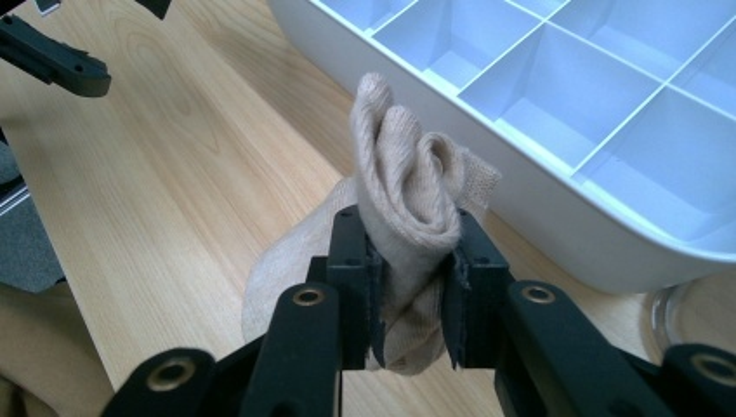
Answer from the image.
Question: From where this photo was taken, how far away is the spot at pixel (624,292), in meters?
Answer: 0.165

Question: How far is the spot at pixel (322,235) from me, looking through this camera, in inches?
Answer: 3.9

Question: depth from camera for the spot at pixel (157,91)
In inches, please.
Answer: 11.8

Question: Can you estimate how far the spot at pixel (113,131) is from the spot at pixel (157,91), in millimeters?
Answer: 45

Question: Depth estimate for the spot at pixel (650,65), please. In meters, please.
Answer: 0.229

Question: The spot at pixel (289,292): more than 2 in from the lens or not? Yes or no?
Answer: Yes.

